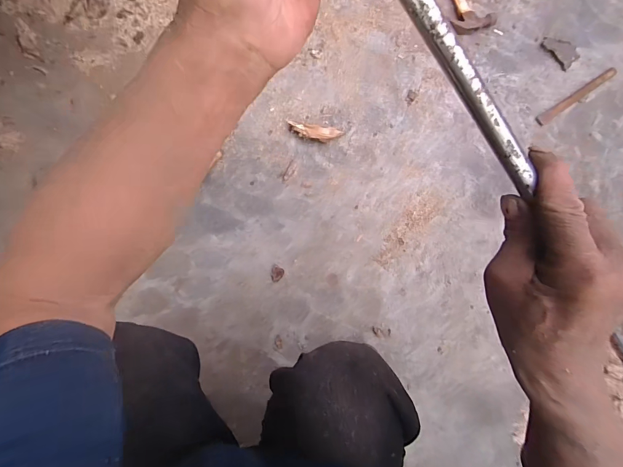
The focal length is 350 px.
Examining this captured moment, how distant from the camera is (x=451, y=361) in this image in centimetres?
75.1

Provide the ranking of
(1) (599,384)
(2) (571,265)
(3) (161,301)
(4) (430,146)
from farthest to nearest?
(4) (430,146), (3) (161,301), (1) (599,384), (2) (571,265)

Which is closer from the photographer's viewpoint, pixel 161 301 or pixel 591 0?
pixel 161 301

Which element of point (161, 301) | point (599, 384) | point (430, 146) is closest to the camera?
point (599, 384)

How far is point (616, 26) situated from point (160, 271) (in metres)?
1.242

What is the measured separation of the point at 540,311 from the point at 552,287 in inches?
0.63

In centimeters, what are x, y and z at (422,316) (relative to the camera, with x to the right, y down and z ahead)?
(24.1, 18.0, 76.0)

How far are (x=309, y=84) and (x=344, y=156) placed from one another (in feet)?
0.598

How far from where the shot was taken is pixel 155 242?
263 mm

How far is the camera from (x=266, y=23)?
0.180m

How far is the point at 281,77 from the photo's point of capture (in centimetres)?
80.3

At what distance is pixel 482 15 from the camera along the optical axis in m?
0.850

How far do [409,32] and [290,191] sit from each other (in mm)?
475

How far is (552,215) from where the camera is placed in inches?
8.18

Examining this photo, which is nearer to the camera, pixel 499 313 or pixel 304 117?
pixel 499 313

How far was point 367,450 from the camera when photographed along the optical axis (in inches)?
13.06

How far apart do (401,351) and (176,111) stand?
700 millimetres

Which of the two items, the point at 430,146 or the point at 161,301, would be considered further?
the point at 430,146

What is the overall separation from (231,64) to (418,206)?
2.195ft

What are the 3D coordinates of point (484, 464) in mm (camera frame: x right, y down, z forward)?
(350, 466, 707)

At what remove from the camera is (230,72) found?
0.631 ft

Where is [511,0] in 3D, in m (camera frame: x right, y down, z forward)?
(0.491, -0.572, 0.859)

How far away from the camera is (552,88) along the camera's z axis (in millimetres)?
841
